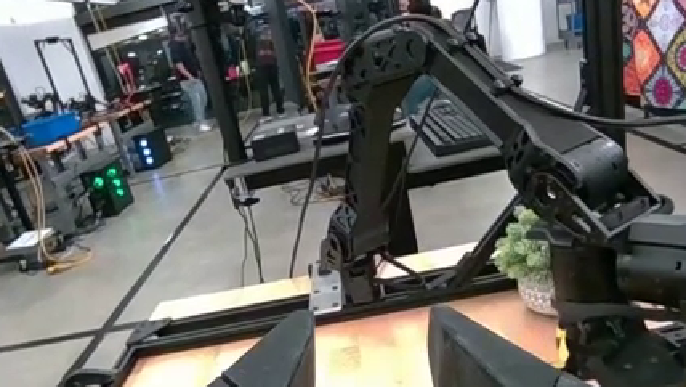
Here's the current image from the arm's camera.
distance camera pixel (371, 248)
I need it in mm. About 739 mm.
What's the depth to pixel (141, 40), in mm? About 5315 mm.
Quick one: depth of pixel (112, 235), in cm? About 432.0 cm.
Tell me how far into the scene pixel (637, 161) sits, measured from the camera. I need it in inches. About 135.1 in.
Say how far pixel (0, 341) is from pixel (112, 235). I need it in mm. About 1577 mm.
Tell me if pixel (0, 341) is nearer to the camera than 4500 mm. Yes.
